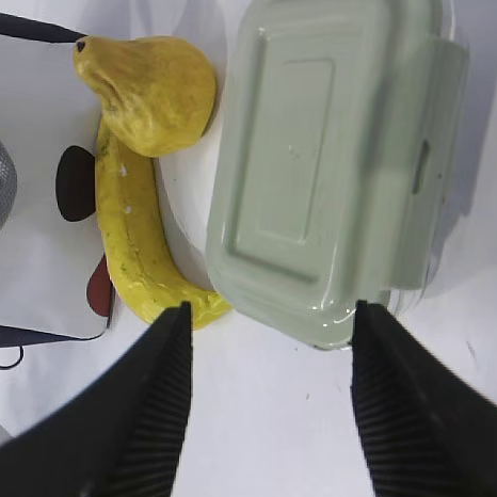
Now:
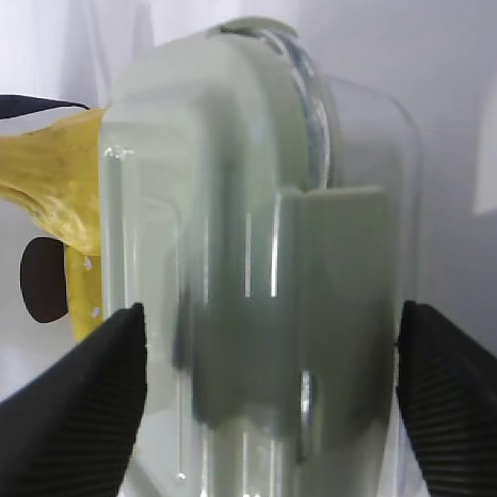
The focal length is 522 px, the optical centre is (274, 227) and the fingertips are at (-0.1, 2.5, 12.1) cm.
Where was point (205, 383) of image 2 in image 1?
[366, 141]
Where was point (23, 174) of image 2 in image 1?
[120, 70]
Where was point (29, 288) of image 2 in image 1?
[61, 190]
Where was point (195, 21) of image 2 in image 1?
out of view
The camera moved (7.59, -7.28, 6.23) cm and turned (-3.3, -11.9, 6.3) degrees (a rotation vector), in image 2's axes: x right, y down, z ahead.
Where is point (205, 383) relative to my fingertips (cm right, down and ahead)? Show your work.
Match in image 1: (366, 141)
Lens distortion: small
Without the rotation = (366, 141) rotated by (3.3, 11.9, -6.3) degrees = (473, 87)
Parallax in y = 87 - 383 = -296 px
Pixels from centre = 87 - 227 = -140 px
Depth = (focal length · move down - pixels from centre · move ahead) / parallax = (522 · (-7.28) - (-140) · 6.23) / (-296) = (-3800.16 - (-872.2)) / (-296) = -2927.96 / (-296) = 9.9 cm
Right of the camera = (x - centre x) · depth / focal length = (205 - 274) · 9.9 / 522 = -1.3 cm
Down from the camera = (y - centre y) · depth / focal length = (383 - 227) · 9.9 / 522 = 3.0 cm
From the fingertips = (right, down, depth) - fingertips = (-1.3, 3.0, 9.9) - (-0.1, 2.5, 12.1) = (-1.2, 0.5, -2.2) cm
If I closed now, would that point be between the fingertips? yes
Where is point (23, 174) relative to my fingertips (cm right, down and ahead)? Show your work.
Match in image 1: (120, 70)
Lens distortion: small
Without the rotation = (120, 70) rotated by (3.3, 11.9, -6.3) degrees = (213, 56)
Parallax in x = 213 - 23 = 190 px
Pixels from centre = 213 - 274 = -61 px
Depth = (focal length · move right - pixels from centre · move ahead) / parallax = (522 · 7.59 - (-61) · 6.23) / 190 = (3961.98 - (-380.03)) / 190 = 4342.01 / 190 = 22.9 cm
Right of the camera ≈ -10.8 cm
Down from the camera ≈ -2.3 cm
From the fingertips = (right, down, depth) - fingertips = (-10.8, -2.3, 22.9) - (-0.1, 2.5, 12.1) = (-10.7, -4.8, 10.8) cm
If I closed now, would that point be between the fingertips? no
